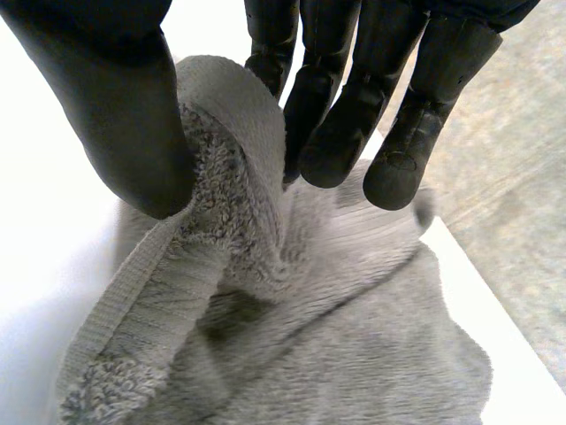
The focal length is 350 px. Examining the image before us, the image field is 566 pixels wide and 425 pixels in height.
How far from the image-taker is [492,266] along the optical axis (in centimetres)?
58.6

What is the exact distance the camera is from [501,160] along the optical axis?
58.8 cm

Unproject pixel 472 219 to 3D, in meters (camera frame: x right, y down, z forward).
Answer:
(0.341, 0.017, 0.612)

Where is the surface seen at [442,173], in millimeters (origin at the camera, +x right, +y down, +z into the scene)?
(306, -67, 653)

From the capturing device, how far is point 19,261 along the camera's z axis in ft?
0.848

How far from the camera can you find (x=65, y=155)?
320 mm

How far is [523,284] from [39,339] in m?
0.641

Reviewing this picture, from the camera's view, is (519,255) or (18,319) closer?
(18,319)

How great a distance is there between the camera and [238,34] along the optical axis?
60.3cm

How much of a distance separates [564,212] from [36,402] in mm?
674

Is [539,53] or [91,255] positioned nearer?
[91,255]

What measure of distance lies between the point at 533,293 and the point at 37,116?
0.702m

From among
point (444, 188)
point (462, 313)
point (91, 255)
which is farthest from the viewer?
point (444, 188)

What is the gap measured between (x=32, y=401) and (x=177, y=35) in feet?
1.554

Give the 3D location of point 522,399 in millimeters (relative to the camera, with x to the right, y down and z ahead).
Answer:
(326, 255, 464)

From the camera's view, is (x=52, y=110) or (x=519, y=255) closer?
(x=52, y=110)

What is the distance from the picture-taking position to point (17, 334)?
0.235 meters

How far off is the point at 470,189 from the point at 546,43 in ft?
0.836

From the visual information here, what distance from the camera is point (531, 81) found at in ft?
1.856

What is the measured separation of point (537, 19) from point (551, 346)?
0.521m

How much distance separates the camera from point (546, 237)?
53.9cm

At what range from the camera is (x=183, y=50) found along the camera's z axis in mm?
498

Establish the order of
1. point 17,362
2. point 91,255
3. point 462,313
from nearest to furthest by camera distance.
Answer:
1. point 17,362
2. point 91,255
3. point 462,313
